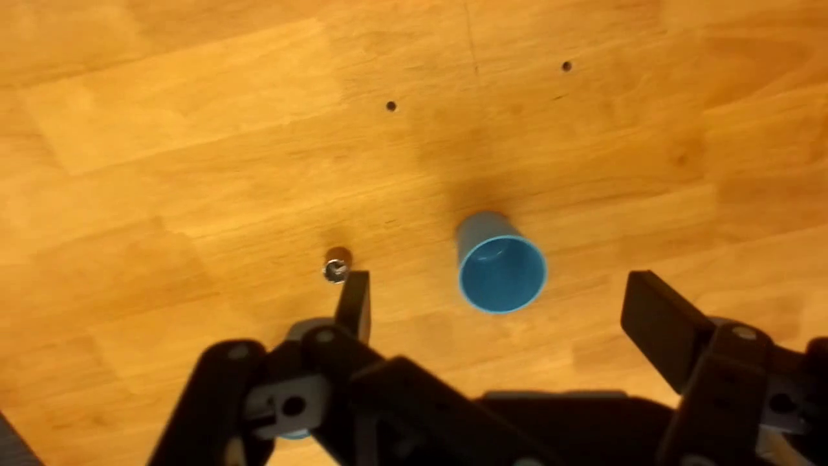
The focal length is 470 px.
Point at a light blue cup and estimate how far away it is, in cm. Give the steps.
Pixel: (501, 259)
Opposite edges: (499, 214), (505, 312)
Size in pixels = sqrt((505 - 499)^2 + (312 - 214)^2) = 98 px
Real size ≈ 9.1 cm
Depth = focal length * real size / size in pixels = 470 * 9.1 / 98 = 43.6 cm
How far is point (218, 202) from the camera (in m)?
0.453
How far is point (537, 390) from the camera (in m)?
0.565
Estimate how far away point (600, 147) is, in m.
0.447
